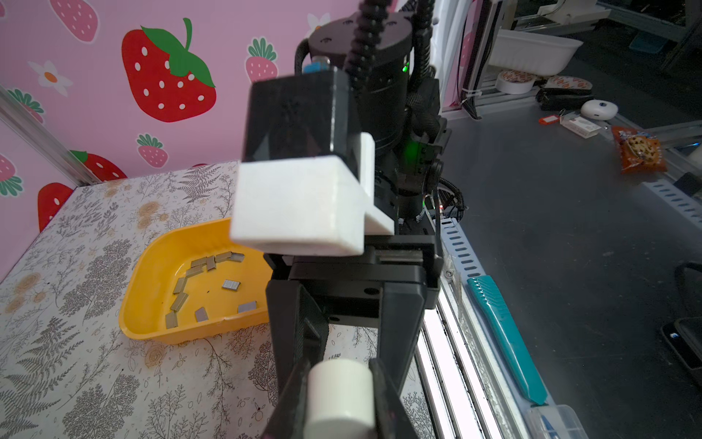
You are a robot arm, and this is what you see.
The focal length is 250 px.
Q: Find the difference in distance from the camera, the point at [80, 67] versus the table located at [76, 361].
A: 13.6 cm.
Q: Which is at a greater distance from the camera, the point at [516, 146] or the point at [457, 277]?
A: The point at [516, 146].
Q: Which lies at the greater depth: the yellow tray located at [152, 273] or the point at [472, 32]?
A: The point at [472, 32].
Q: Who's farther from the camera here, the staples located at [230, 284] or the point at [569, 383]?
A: The staples located at [230, 284].
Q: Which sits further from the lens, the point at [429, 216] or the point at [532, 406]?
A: The point at [429, 216].
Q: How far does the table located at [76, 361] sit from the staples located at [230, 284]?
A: 23.5 cm.
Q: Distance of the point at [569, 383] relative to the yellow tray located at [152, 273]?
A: 57.4 cm.
